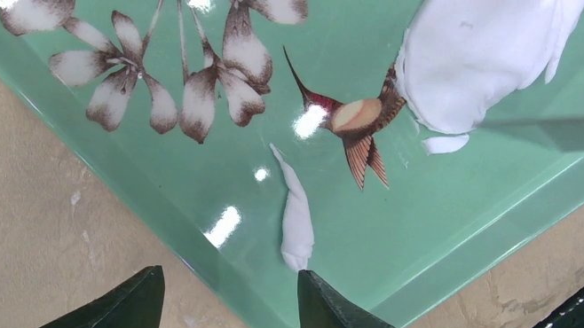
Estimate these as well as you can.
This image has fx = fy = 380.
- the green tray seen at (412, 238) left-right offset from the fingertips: Right: 9.8 centimetres.
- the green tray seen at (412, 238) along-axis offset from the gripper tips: 5.0 centimetres.
